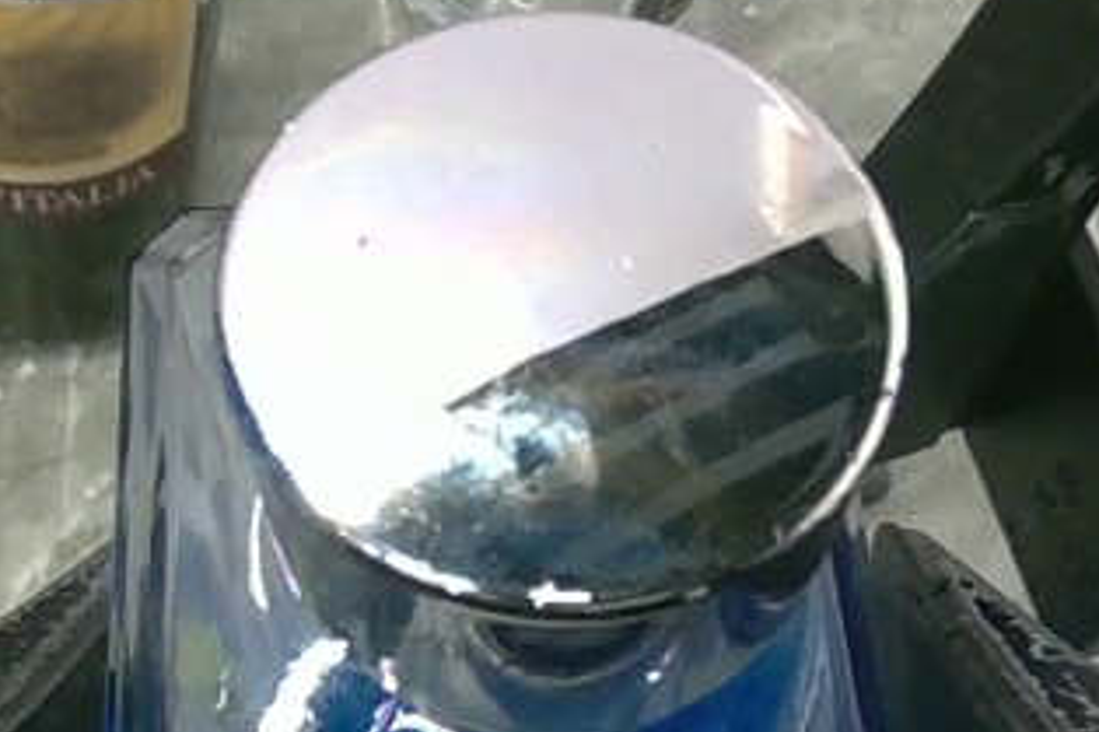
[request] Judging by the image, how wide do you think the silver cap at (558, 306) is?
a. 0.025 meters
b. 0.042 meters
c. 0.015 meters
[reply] b. 0.042 meters
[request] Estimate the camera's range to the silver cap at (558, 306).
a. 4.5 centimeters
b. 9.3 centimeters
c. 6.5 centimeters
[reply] b. 9.3 centimeters
